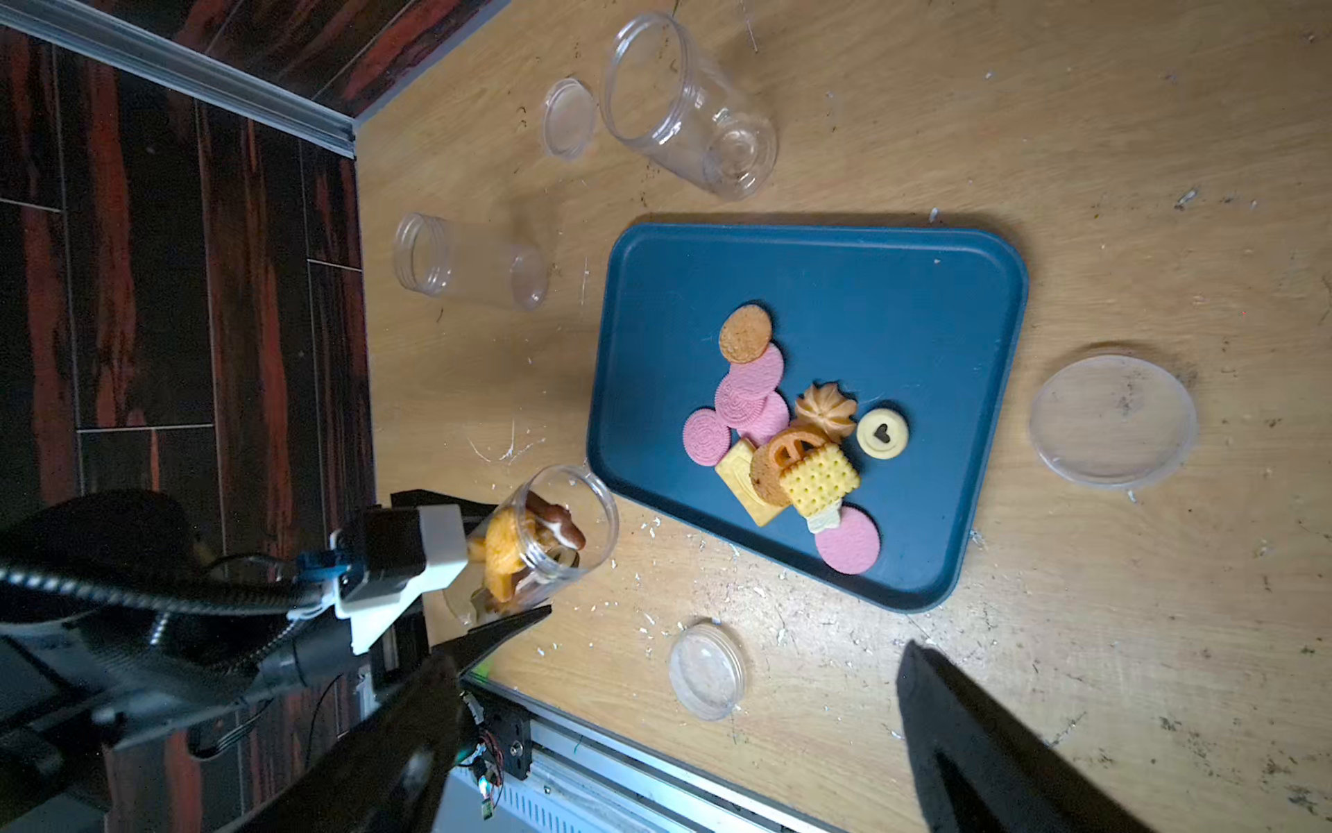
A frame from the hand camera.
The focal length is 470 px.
[request] Which appears later when sweeping across the photo from left to right, the jar at (x=536, y=543) or the cookies at (x=786, y=439)?
A: the jar
B: the cookies
[reply] B
[request] A tool is carried from the cookies at (x=786, y=439) straight over to the jar at (x=536, y=543). Does it head right or left in the picture?
A: left
B: right
[reply] A
